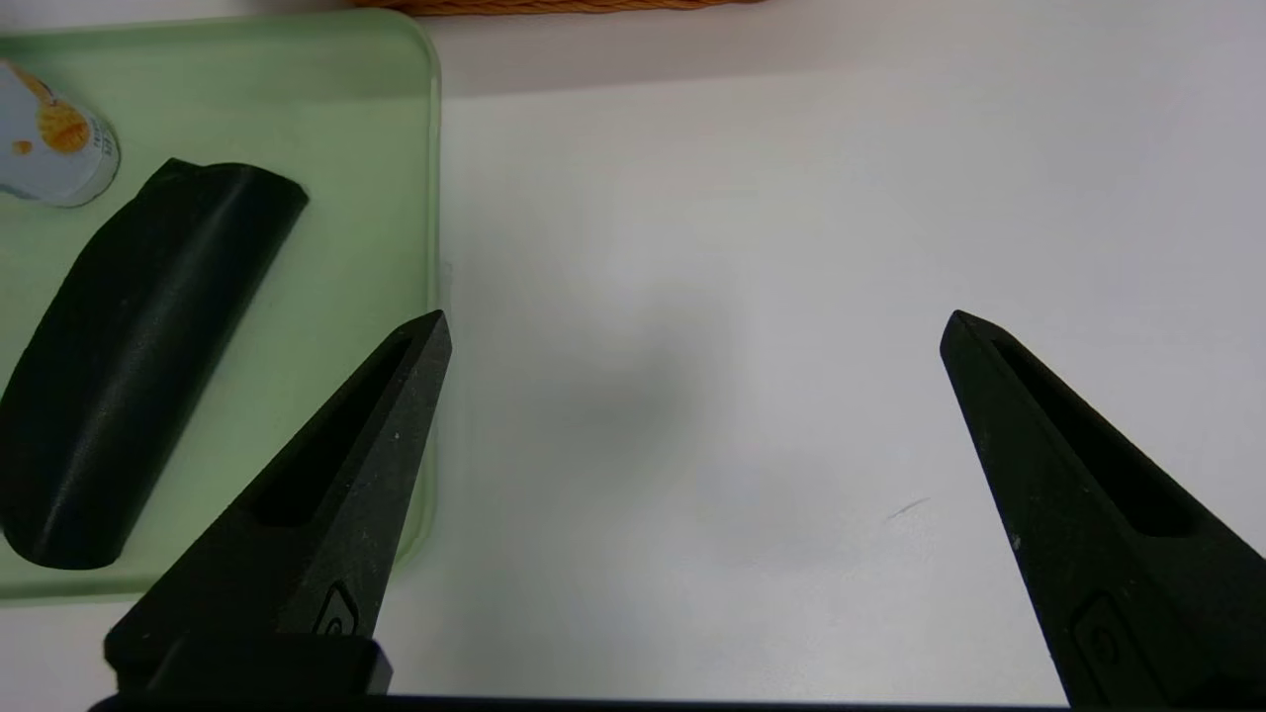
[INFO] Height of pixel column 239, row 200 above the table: 39 mm
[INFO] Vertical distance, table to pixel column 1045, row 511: 197 mm
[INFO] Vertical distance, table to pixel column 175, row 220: 43 mm
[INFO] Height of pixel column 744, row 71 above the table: 0 mm
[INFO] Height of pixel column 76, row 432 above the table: 41 mm
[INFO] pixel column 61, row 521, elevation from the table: 38 mm
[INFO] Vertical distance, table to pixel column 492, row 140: 0 mm
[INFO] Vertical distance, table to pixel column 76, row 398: 41 mm
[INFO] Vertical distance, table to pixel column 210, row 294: 32 mm
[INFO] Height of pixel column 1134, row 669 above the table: 210 mm
